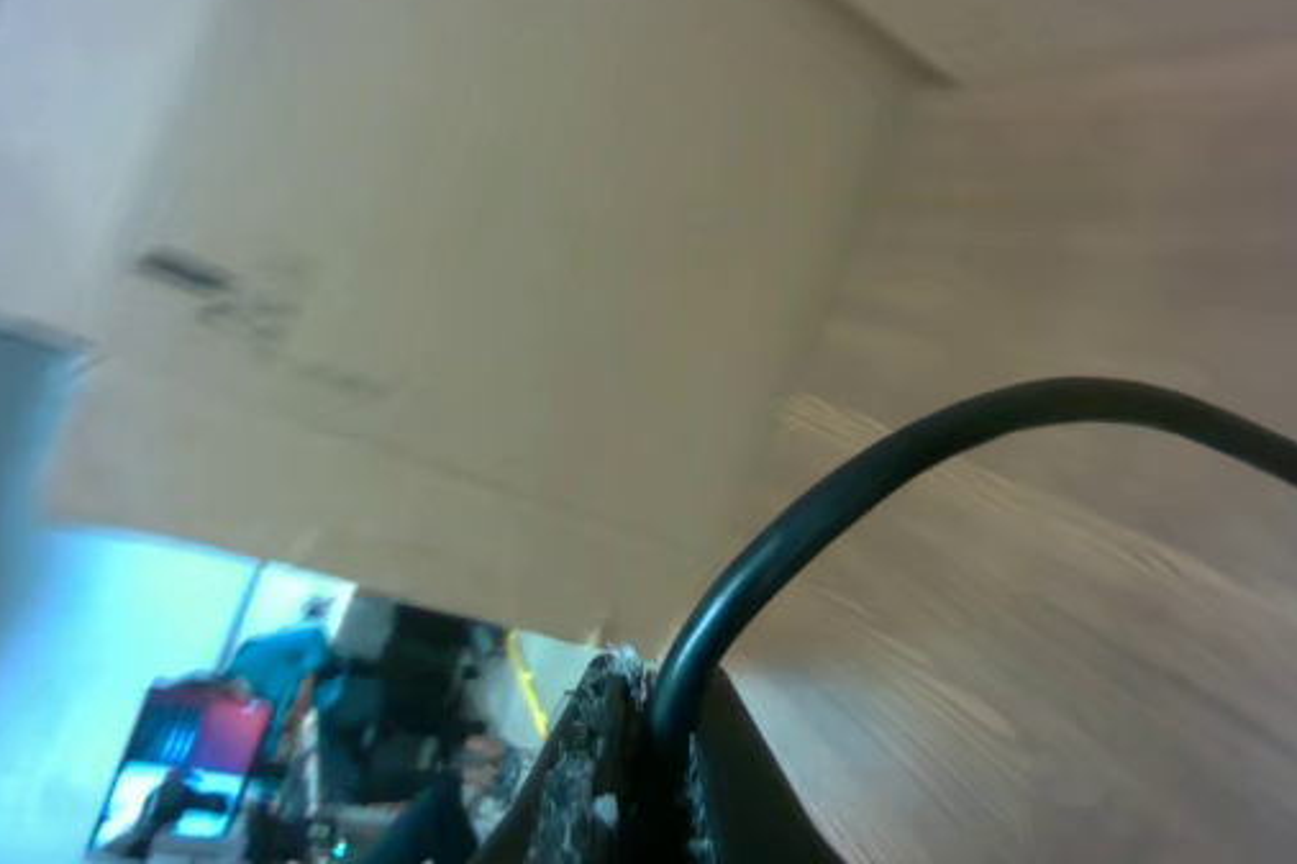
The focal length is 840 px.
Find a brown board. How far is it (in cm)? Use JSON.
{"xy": [457, 275], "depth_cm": 81.9}
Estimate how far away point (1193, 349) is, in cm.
57.6
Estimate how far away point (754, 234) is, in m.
0.933
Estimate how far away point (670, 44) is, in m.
0.847
